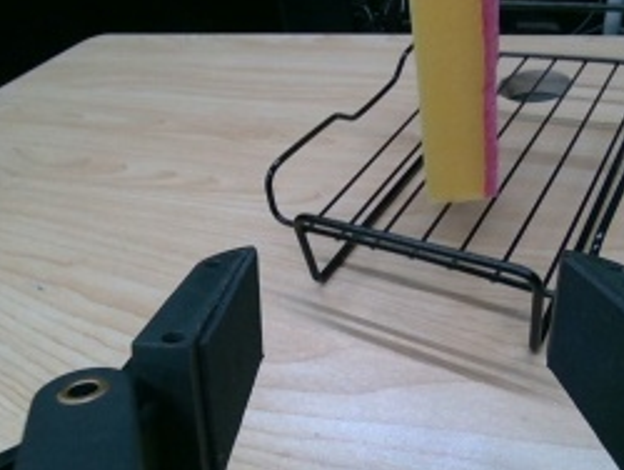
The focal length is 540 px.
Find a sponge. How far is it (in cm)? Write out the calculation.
Pixel: (463, 106)
Opposite edges: (420, 86), (492, 86)
Size in pixels = 492 - 420 = 72 px
Physical size ≈ 2.7 cm
Depth = focal length · physical size / size in pixels = 540 · 2.7 / 72 = 20.2 cm
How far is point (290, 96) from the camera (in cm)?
43.6
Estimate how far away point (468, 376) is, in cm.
21.5
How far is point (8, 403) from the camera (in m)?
0.248
